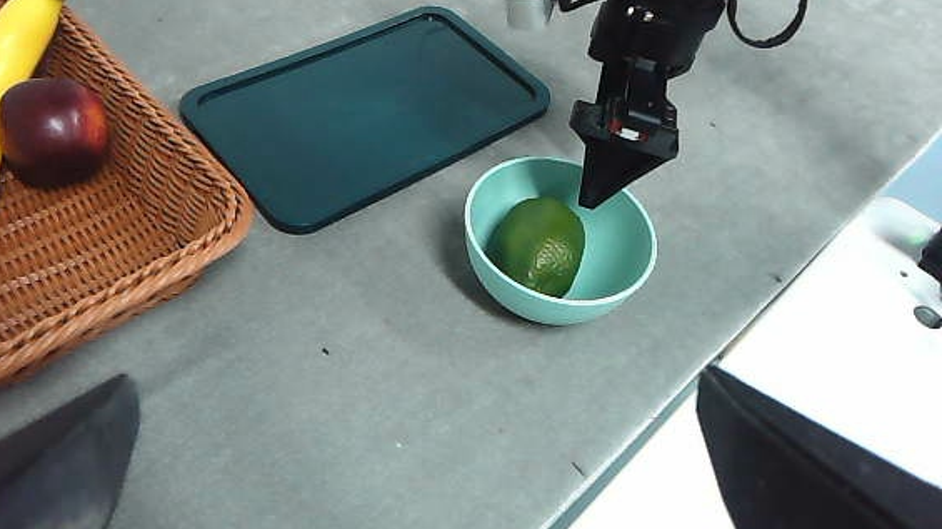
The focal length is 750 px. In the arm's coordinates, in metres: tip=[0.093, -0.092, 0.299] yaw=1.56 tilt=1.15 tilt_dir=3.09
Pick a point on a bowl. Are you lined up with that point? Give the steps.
Bowl: at (634, 267)
Where the gripper would land, going straight down: below the picture
Offset right in the picture ≈ 0.157 m
Offset up in the picture ≈ 0.248 m
Picture right, in the arm's axes = (cos(yaw), sin(yaw)) = (cos(1.56), sin(1.56)) = (0.011, 1.000)
Picture up, in the arm's axes = (-sin(yaw), cos(yaw)) = (-1.000, 0.011)
Move = offset right × picture right + offset up × picture up = 0.157 × (0.011, 1.000) + 0.248 × (-1.000, 0.011) = (-0.246, 0.160) m
Goal = tip + move = (0.093, -0.092) + (-0.246, 0.160) = (-0.153, 0.068) m
Distance to move = √((-0.246)² + 0.160²) = 0.293 m
Lined up (within 0.02 m)? 0.293 ≥ 0.02, so no
